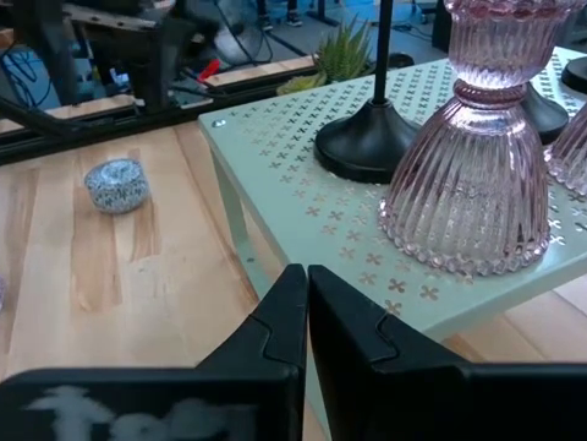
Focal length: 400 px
Query: Is the gap between the camera and the point at (561, 196) smaller than 40 cm?
Options: Yes | No
Result: Yes
Query: Is the gap between the camera and the point at (583, 206) smaller than 9 cm?
Options: Yes | No
Result: No
Query: Is the gap between the camera and the point at (295, 300) smaller than 20 cm?
Options: No | Yes
Result: Yes
Query: Is the gap between the camera and the point at (268, 270) smaller than 60 cm?
Options: Yes | No
Result: Yes
Query: Is the gap between the camera and the point at (404, 140) smaller than 10 cm?
Options: No | Yes
Result: No
Query: Is the gap between the camera and the point at (498, 282) smaller than 22 cm?
Options: Yes | No
Result: Yes
